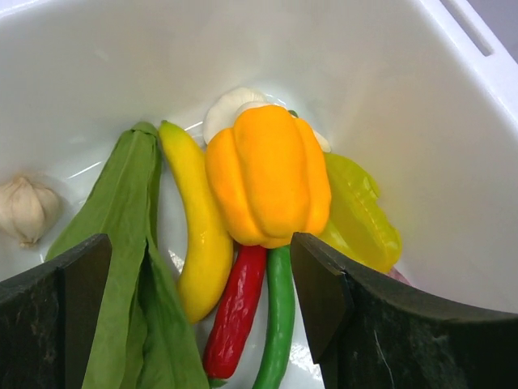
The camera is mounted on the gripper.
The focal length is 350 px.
What lateral offset do the fingertips have to make up to be aligned with the yellow bell pepper at [268, 178]?
[A] 0.037 m left
[B] 0.037 m right

[B] 0.037 m right

Need the left-right offset of the red chili wrt the fingertips.
[A] 0.020 m left
[B] 0.020 m right

[B] 0.020 m right

How far forward until the jaws are level with the yellow bell pepper at [268, 178]?
[A] 0.085 m
[B] 0.057 m

[B] 0.057 m

